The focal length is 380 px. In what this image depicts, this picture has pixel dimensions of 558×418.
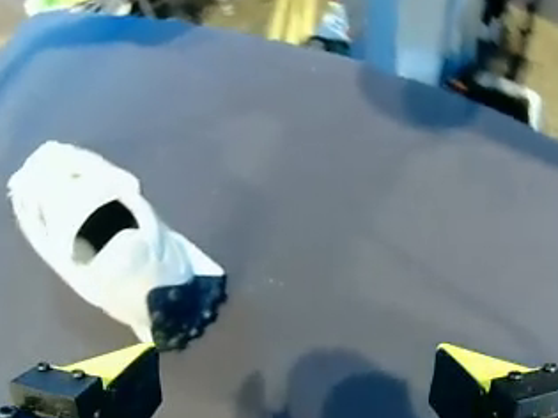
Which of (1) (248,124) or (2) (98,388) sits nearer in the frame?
(2) (98,388)

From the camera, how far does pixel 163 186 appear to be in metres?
0.383

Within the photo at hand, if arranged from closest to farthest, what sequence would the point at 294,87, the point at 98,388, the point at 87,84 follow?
the point at 98,388, the point at 294,87, the point at 87,84

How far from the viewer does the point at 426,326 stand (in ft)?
0.878

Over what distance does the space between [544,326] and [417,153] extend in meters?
0.204

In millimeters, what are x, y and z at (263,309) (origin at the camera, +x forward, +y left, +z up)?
(300, 14, -82)

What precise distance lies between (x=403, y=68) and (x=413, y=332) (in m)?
0.642

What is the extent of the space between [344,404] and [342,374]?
0.079ft

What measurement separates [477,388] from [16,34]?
1173 millimetres

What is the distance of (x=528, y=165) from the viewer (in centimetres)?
31.6

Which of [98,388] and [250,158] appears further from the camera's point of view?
[250,158]

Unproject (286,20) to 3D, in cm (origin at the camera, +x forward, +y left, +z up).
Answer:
(180.6, -2.8, 99.7)

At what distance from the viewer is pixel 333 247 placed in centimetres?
31.6

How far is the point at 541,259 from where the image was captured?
271mm

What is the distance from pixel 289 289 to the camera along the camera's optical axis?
0.999 feet

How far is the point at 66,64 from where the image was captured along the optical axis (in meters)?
0.575

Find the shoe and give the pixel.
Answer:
(105, 247)

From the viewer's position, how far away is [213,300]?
0.957 feet
